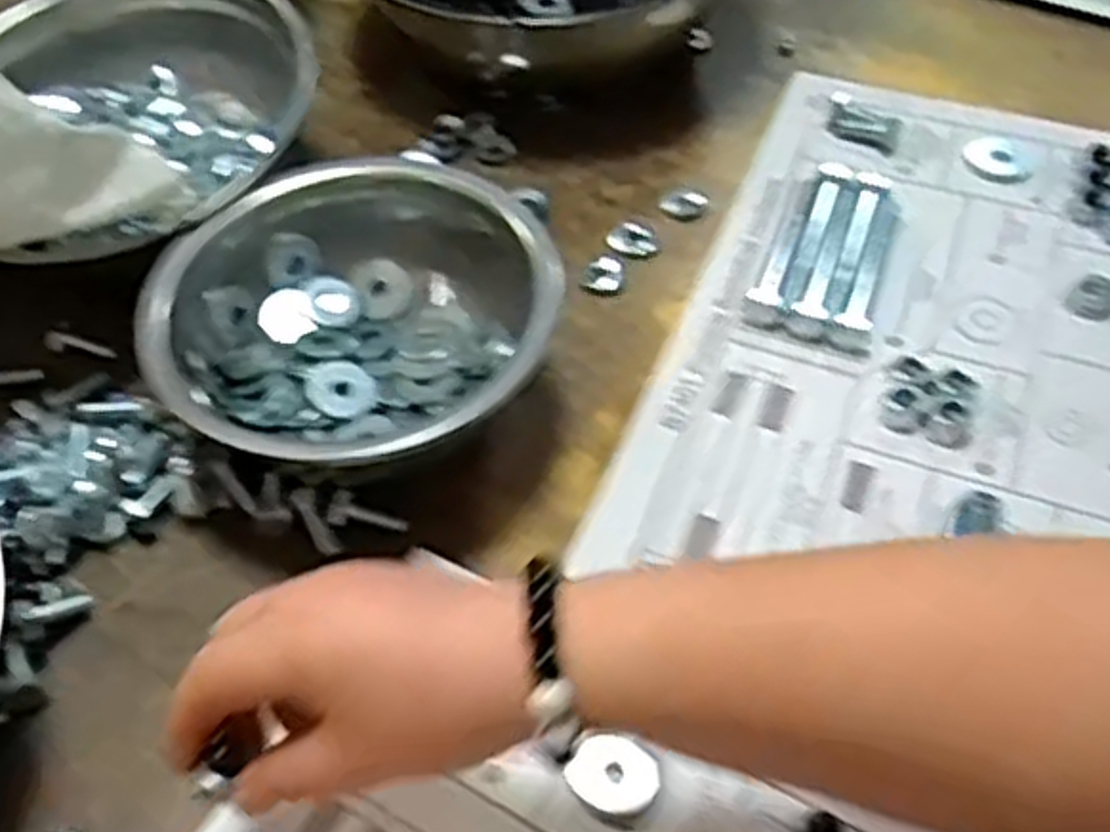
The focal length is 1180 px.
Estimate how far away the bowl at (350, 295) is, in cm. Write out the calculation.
Endpoints: (133, 314), (558, 314)
Real size ≈ 18.8 cm
Apparent size = 558 − 133 = 425 px
Depth = focal length × real size ÷ apparent size = 1180 × 18.8 ÷ 425 = 52.2 cm
